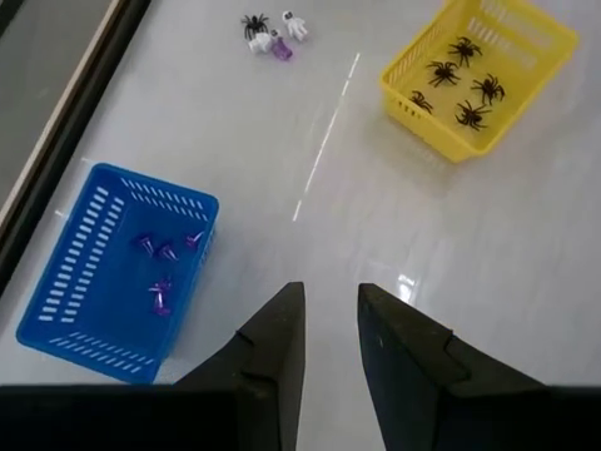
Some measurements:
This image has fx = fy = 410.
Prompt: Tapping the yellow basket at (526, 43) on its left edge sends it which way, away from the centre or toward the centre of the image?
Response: away from the centre

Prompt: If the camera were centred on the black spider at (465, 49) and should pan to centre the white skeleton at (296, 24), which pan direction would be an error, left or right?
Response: right

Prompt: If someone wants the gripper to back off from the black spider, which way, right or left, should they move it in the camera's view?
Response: left

